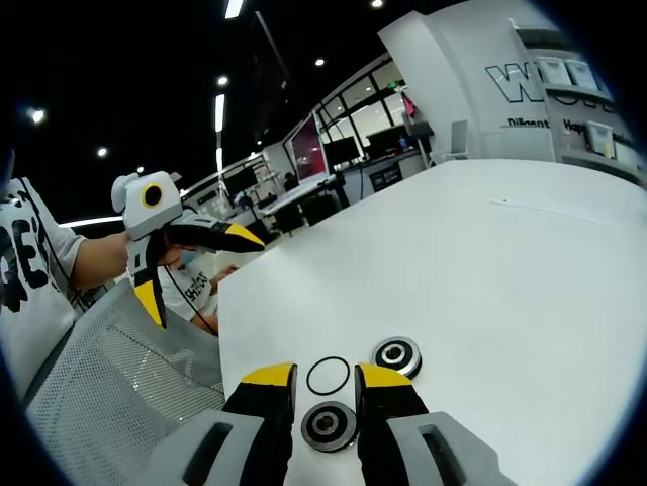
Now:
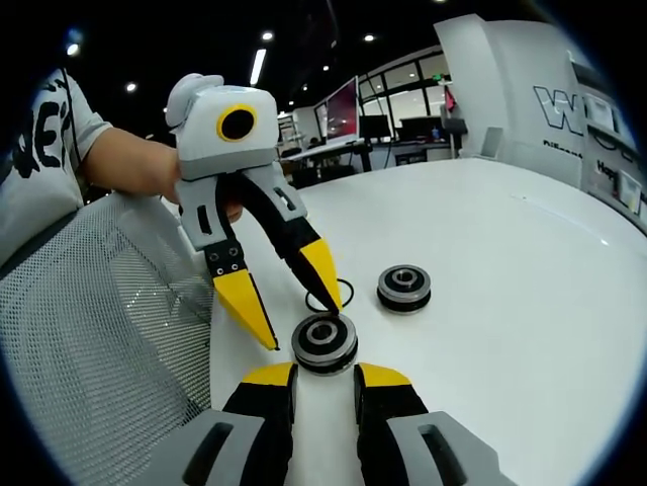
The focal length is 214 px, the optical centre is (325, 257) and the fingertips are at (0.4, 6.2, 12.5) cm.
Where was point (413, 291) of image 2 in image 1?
[405, 364]
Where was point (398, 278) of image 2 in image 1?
[388, 357]
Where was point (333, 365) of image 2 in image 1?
[339, 447]
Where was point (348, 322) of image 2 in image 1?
[347, 411]
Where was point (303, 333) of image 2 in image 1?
[310, 424]
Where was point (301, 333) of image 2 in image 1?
[308, 424]
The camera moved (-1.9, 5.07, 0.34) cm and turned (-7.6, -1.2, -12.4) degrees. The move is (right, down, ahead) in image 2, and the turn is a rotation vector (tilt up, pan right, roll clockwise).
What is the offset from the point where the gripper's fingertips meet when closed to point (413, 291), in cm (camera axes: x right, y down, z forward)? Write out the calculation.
In image 1: (405, 364)
Lens distortion: too large to triangulate
Depth ≈ 14.6 cm
Right of the camera ≈ 6.4 cm
Down from the camera ≈ 2.5 cm
From the fingertips = (right, down, depth) - fingertips = (6.4, 2.5, 14.6) - (0.4, 6.2, 12.5) = (6.0, -3.7, 2.1) cm
Between the fingers? no
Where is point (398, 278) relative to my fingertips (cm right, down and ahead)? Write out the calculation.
In image 1: (388, 357)
Lens distortion: too large to triangulate
Depth ≈ 16.3 cm
Right of the camera ≈ 5.8 cm
Down from the camera ≈ 1.7 cm
From the fingertips = (right, down, depth) - fingertips = (5.8, 1.7, 16.3) - (0.4, 6.2, 12.5) = (5.4, -4.5, 3.8) cm
Between the fingers? no
